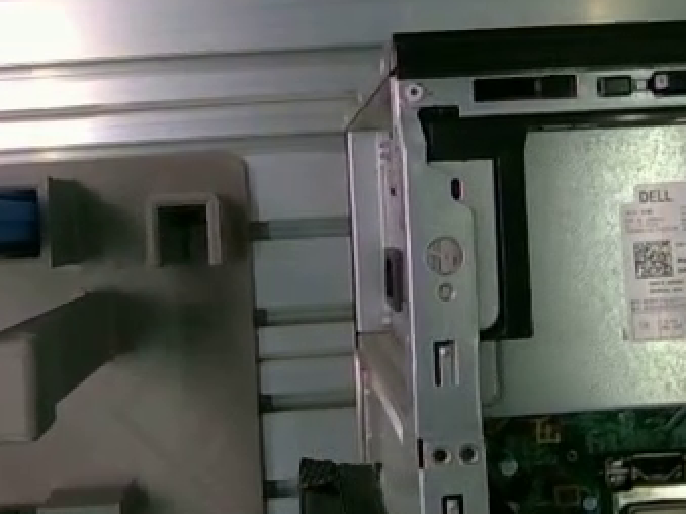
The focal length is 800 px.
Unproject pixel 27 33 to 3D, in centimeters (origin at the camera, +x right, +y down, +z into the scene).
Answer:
(-14.8, -10.4, 35.7)

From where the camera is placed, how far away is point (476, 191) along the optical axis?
203 millimetres

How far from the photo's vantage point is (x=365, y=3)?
36.7 cm

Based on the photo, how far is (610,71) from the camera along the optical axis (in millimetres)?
207

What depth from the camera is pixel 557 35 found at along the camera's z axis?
20.3 centimetres

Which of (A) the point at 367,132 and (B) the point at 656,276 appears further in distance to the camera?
(A) the point at 367,132

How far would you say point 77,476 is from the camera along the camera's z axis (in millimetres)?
366

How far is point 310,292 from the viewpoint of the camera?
1.225 feet

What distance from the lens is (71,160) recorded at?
0.359 meters

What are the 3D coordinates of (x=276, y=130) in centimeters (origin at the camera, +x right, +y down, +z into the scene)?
(-3.1, -5.9, 36.8)

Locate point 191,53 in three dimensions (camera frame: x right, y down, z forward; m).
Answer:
(-0.071, -0.095, 0.363)

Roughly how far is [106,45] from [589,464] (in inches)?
11.35

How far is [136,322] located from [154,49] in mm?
127

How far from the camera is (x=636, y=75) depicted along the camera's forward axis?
207 millimetres

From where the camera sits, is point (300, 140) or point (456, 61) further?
point (300, 140)

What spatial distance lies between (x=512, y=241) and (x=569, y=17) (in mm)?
212

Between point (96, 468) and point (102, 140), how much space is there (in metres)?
0.150

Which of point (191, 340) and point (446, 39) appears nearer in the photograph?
point (446, 39)

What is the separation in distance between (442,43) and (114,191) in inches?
8.15

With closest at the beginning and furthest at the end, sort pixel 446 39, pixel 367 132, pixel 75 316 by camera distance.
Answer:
1. pixel 446 39
2. pixel 75 316
3. pixel 367 132

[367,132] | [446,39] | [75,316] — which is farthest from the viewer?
[367,132]

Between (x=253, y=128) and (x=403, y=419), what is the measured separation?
0.183 metres

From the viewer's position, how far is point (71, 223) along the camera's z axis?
347 mm
